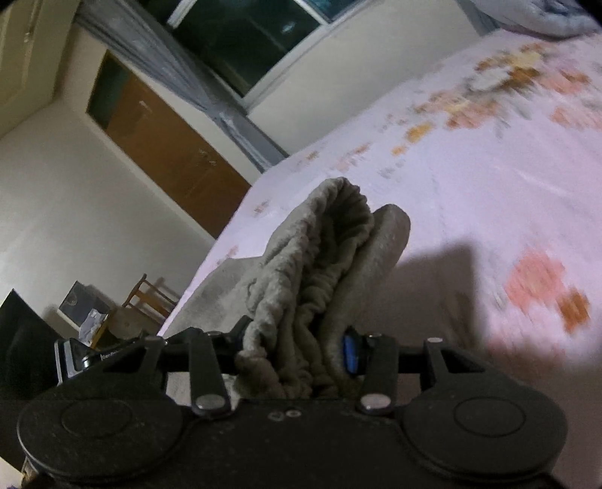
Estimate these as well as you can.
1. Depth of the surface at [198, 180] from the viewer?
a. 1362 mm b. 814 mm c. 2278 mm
c.
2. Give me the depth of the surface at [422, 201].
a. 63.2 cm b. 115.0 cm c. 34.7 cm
c.
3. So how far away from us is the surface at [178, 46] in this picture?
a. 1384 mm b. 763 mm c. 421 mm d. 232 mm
a.
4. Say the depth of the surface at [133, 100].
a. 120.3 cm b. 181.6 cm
b.
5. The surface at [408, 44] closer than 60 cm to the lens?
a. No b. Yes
a.
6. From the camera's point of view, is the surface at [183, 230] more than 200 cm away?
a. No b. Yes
b.
